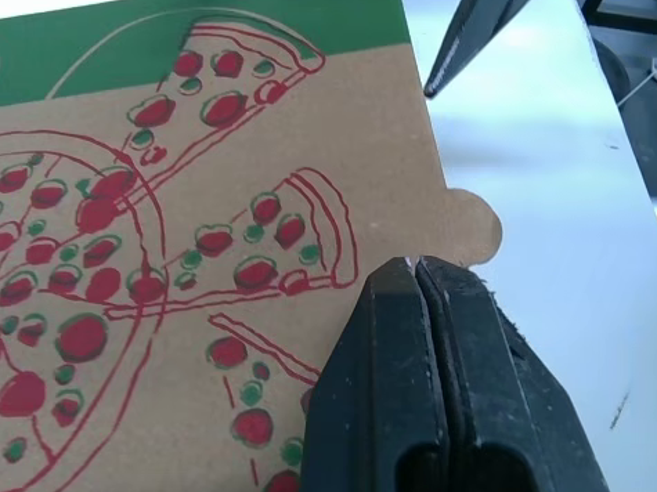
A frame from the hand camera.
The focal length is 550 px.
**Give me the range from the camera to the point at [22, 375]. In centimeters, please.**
10.7

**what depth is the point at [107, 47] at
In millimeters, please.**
157

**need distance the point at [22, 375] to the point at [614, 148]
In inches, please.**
9.8

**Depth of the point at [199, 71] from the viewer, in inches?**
5.7

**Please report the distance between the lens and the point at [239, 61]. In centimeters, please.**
14.4

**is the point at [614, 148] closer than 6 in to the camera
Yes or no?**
no

